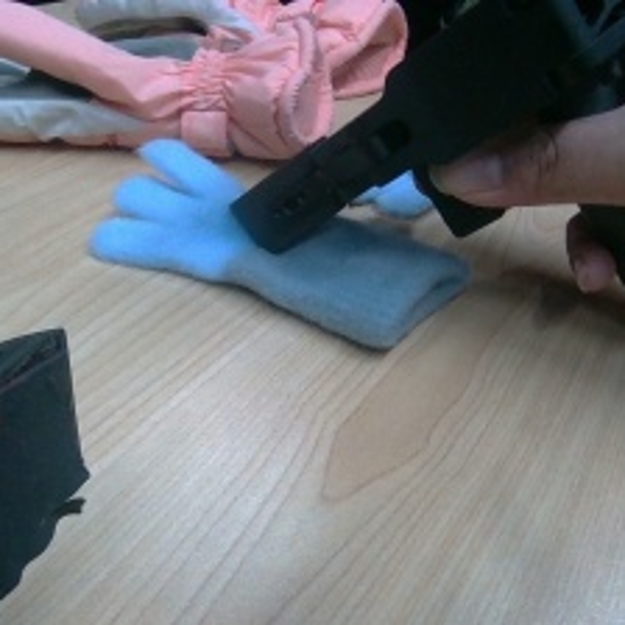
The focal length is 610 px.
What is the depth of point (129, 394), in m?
0.174
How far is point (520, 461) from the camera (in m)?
0.165
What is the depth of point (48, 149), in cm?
29.7
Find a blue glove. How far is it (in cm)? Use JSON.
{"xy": [364, 280], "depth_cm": 20.5}
